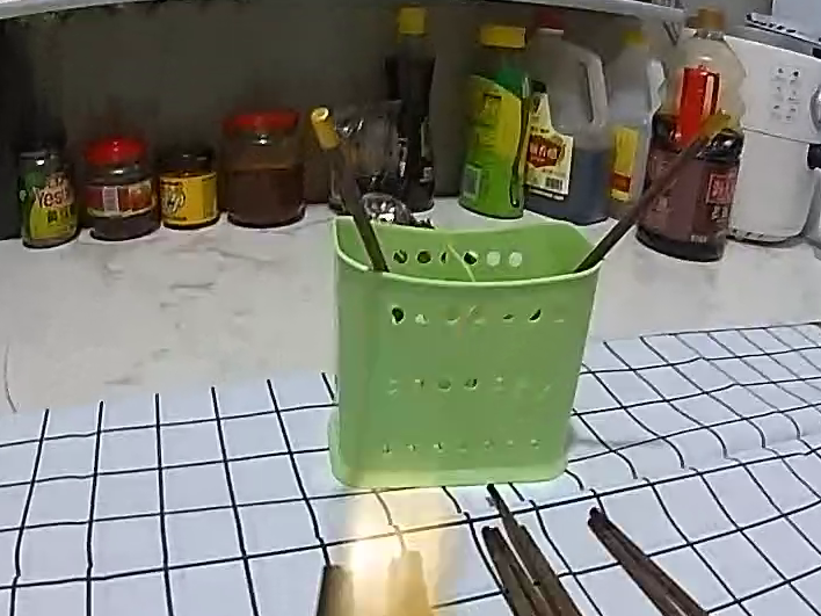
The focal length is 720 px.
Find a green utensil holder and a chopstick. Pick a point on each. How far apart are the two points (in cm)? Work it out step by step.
Green utensil holder: pixel (457, 347), depth ≈ 36.4 cm
Chopstick: pixel (631, 556), depth ≈ 35.3 cm
Offset across the image ≈ 14.3 cm
Depth offset = 36.4 − 35.3 = 1.1 cm
Straight-line distance = √(offset across the image² + depth offset²) = √(14.3² + 1.1²) = 14.3 cm
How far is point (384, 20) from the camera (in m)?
0.77
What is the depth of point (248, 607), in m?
0.33
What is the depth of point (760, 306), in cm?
66.6
